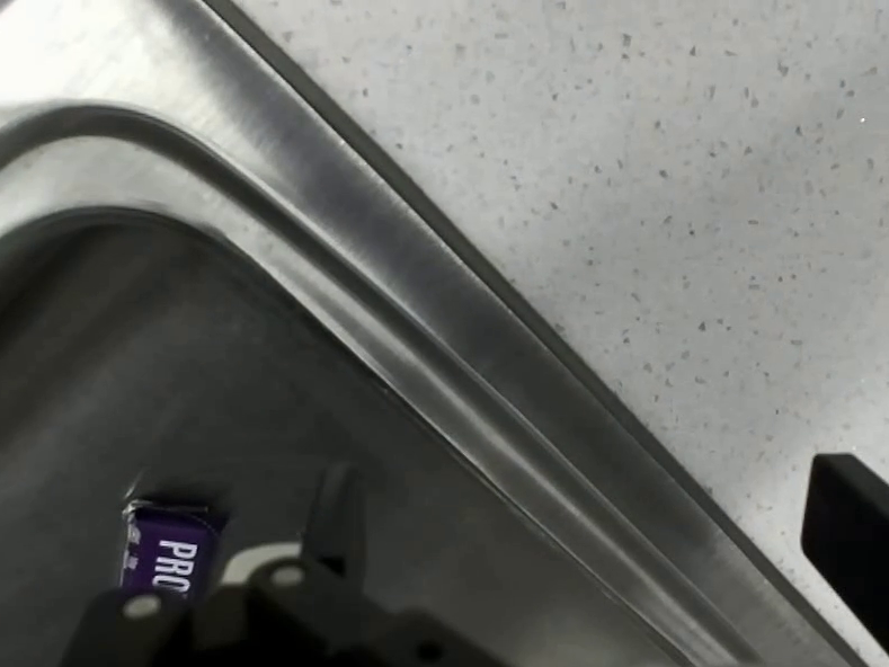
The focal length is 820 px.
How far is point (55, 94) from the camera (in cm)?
21.7
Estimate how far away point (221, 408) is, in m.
0.388
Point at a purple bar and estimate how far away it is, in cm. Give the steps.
Location: (169, 553)
Endpoints: (128, 543), (215, 557)
Size in the image = sqrt((215 - 128)^2 + (557 - 543)^2) = 88 px
Physical size ≈ 4.1 cm
Distance = focal length * physical size / size in the image = 820 * 4.1 / 88 = 38.2 cm
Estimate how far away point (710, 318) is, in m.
0.279
